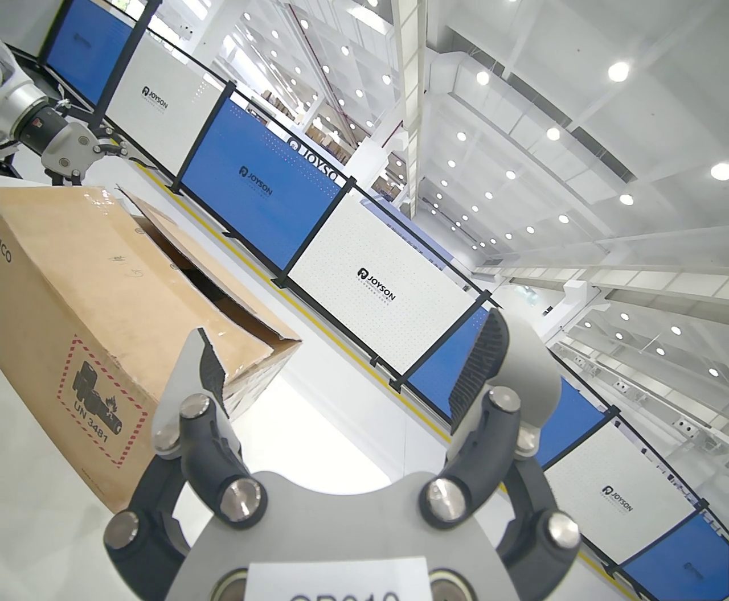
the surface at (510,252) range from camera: 772 centimetres.
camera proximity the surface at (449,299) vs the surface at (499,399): The surface at (499,399).
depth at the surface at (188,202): 262 centimetres.
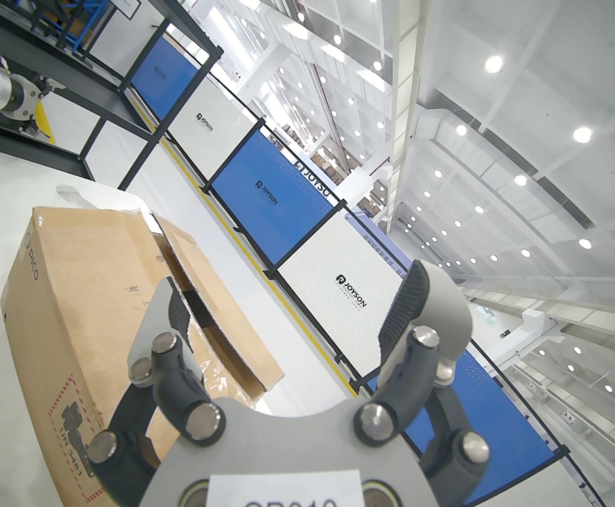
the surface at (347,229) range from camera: 244 centimetres.
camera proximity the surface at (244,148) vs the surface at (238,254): The surface at (238,254).
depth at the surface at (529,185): 441 centimetres.
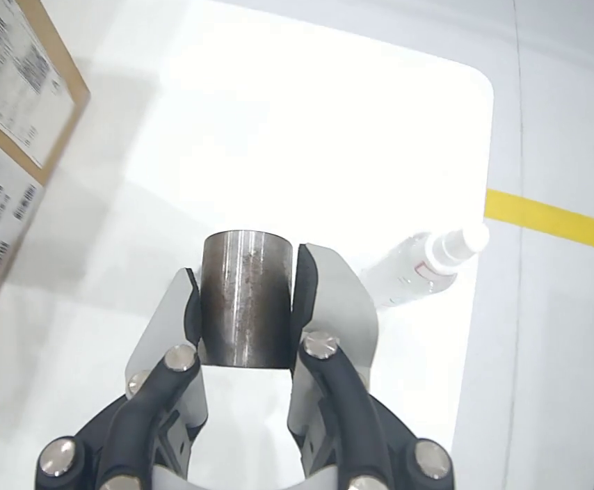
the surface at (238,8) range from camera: 37 centimetres.
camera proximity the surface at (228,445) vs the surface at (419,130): The surface at (228,445).
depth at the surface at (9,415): 23 centimetres.
